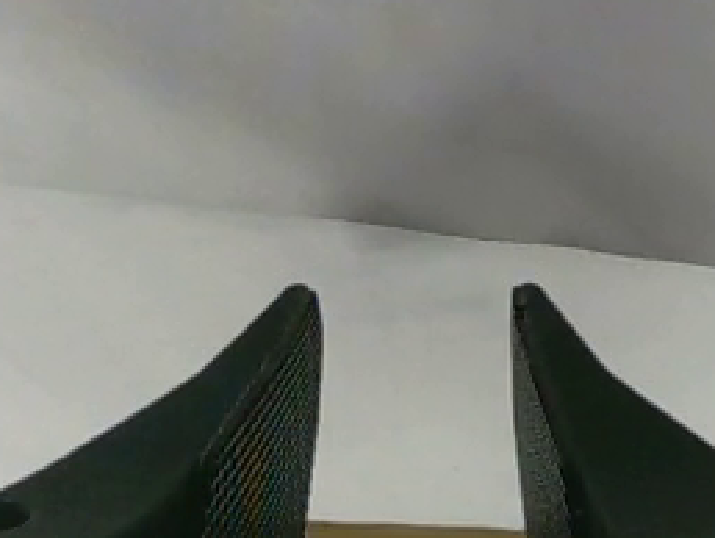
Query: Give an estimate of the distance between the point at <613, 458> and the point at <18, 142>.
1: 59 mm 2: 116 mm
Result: 2: 116 mm
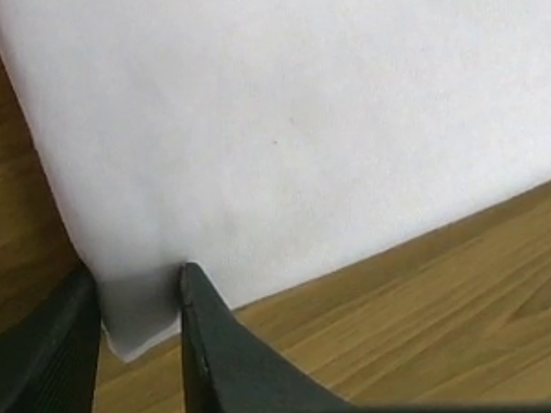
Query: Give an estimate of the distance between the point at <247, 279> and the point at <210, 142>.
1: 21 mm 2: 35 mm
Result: 2: 35 mm
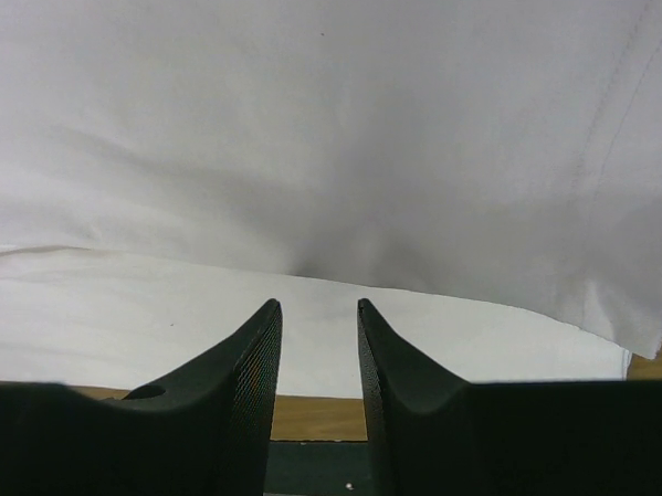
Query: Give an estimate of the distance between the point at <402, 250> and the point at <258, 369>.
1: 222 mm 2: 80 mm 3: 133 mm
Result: 2: 80 mm
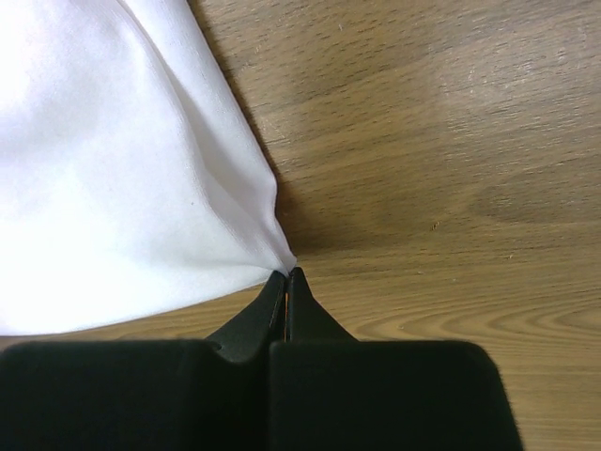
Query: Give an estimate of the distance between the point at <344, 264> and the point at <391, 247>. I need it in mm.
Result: 22 mm
